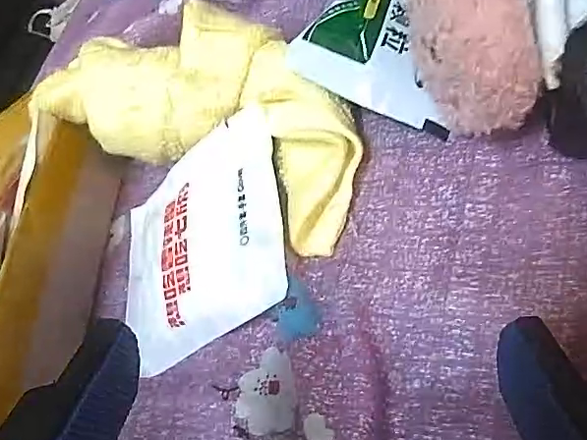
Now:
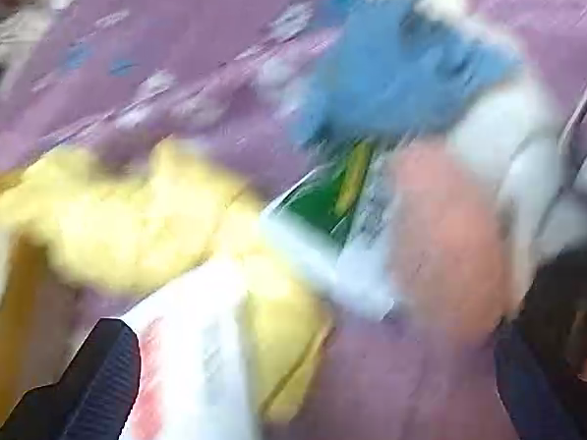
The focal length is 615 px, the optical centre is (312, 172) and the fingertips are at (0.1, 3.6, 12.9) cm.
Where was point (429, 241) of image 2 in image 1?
[450, 6]
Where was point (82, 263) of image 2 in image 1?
[115, 130]
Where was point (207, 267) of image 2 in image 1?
[236, 118]
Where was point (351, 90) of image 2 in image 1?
out of view
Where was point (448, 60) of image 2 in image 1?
out of view
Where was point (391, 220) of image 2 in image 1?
[412, 1]
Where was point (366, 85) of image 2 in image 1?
out of view
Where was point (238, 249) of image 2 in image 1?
[267, 96]
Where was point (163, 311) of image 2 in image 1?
[192, 176]
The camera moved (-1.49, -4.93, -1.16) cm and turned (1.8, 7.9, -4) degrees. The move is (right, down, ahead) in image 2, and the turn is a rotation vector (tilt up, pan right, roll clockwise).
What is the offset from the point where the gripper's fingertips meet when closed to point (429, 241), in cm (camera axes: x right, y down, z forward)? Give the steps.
Same point in image 1: (450, 6)
Lens distortion: small
Without the rotation = (450, 6) rotated by (-1.8, -7.9, 4) degrees = (373, 37)
Parallax in y = 37 - 241 = -204 px
Pixels from centre = 37 - 172 = -135 px
Depth = (focal length × move down - pixels from centre × move ahead) / parallax = (615 × (-4.93) - (-135) × (-1.16)) / (-204) = (-3031.95 - 156.6) / (-204) = -3188.55 / (-204) = 15.6 cm
Right of the camera = (x - centre x) × depth / focal length = (429 - 312) × 15.6 / 615 = 3.0 cm
Down from the camera = (y - centre y) × depth / focal length = (241 - 172) × 15.6 / 615 = 1.8 cm
Offset = (right, down, depth) - fingertips = (3.0, 1.8, 15.6) - (0.1, 3.6, 12.9) = (2.9, -1.8, 2.7) cm
Would closing now pinch that exact spot? no
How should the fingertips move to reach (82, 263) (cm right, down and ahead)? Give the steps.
Same point in image 1: (115, 130)
Lens distortion: large, but it mostly cancels out here
Without the rotation = (115, 130) rotated by (-1.8, -7.9, 4) degrees = (20, 130)
Parallax in y = 130 - 263 = -133 px
Pixels from centre = 130 - 172 = -42 px
Depth = (focal length × move down - pixels from centre × move ahead) / parallax = (615 × (-4.93) - (-42) × (-1.16)) / (-133) = (-3031.95 - 48.72) / (-133) = -3080.67 / (-133) = 23.2 cm
Right of the camera ≈ -9.2 cm
Down from the camera ≈ 3.6 cm
Offset = (right, down, depth) - fingertips = (-9.2, 3.6, 23.2) - (0.1, 3.6, 12.9) = (-9.3, 0.0, 10.3) cm
Would closing now pinch that exact spot? no
